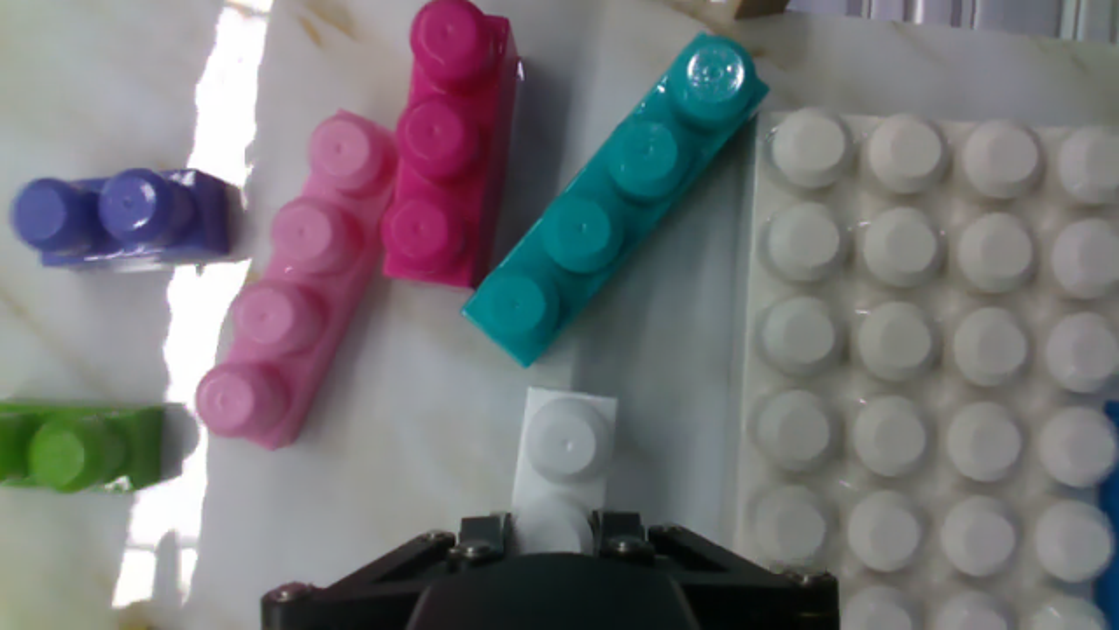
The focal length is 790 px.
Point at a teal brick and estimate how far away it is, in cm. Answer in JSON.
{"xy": [616, 198], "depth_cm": 26.2}
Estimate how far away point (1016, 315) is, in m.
0.270
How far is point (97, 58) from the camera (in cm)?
31.6
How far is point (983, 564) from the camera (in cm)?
26.4
